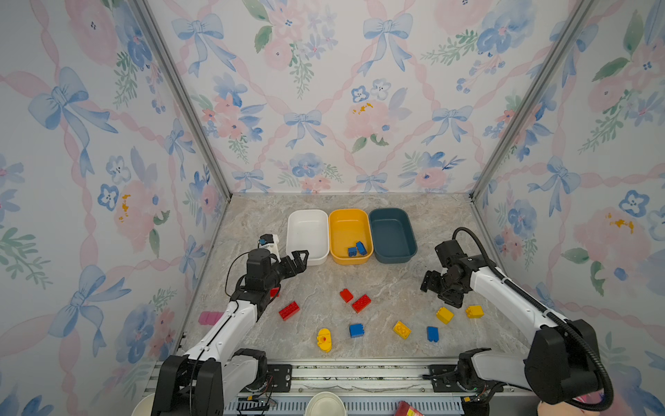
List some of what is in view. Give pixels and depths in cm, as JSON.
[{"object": "dark teal plastic container", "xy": [394, 239], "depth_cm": 106.6}, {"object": "yellow plastic container", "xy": [350, 237], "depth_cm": 106.0}, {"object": "blue lego brick tilted", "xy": [362, 250], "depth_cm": 100.2}, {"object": "white plastic container", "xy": [303, 225], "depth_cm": 114.2}, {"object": "blue lego brick", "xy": [432, 331], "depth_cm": 84.2}, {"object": "long red lego brick", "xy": [287, 312], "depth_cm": 86.7}]
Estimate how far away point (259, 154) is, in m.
1.100
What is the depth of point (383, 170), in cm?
116.8
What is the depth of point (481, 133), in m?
1.027
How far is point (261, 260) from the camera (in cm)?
64.7
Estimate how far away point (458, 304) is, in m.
0.768
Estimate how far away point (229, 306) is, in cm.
58.5
